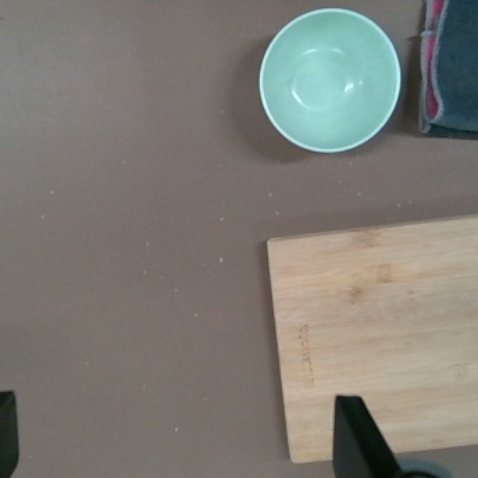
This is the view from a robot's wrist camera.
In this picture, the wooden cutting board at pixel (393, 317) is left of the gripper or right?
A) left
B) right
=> B) right
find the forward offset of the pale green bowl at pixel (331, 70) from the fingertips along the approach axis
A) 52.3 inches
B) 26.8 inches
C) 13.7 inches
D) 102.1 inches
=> C) 13.7 inches
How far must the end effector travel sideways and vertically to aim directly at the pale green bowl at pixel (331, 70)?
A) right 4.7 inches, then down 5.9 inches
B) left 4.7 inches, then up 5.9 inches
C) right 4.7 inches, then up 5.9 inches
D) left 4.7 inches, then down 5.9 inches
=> C) right 4.7 inches, then up 5.9 inches
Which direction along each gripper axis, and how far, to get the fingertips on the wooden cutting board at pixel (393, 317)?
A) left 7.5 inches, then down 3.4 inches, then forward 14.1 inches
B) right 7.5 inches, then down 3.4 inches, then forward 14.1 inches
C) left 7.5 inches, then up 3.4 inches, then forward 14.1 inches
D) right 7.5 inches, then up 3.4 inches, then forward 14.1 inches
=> B) right 7.5 inches, then down 3.4 inches, then forward 14.1 inches
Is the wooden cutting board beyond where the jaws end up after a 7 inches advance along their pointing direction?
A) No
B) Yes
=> B) Yes
